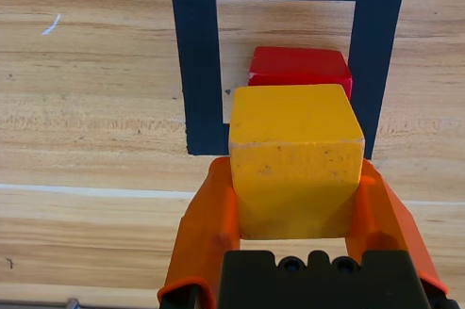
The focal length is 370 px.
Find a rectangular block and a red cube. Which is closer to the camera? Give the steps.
Rectangular block: pixel (296, 135), depth ≈ 11.0 cm
Red cube: pixel (277, 66), depth ≈ 15.0 cm
Depths: 11.0 < 15.0
Answer: rectangular block
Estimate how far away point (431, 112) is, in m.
0.189
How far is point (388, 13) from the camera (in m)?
0.165
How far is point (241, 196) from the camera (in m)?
0.117
